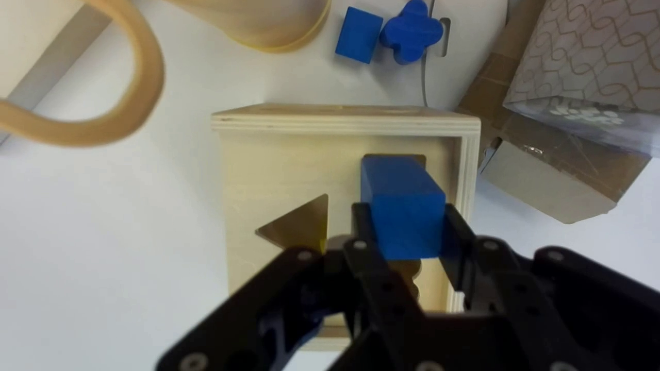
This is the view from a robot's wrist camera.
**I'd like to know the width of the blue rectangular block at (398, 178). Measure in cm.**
Around 3.0 cm, I'd say.

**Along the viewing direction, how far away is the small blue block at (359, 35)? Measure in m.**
About 0.298 m.

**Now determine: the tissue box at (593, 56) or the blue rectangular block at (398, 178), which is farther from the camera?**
It's the tissue box.

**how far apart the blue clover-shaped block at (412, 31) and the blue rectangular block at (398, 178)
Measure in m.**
approx 0.158 m

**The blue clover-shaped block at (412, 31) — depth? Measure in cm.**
Roughly 27.8 cm from the viewpoint.

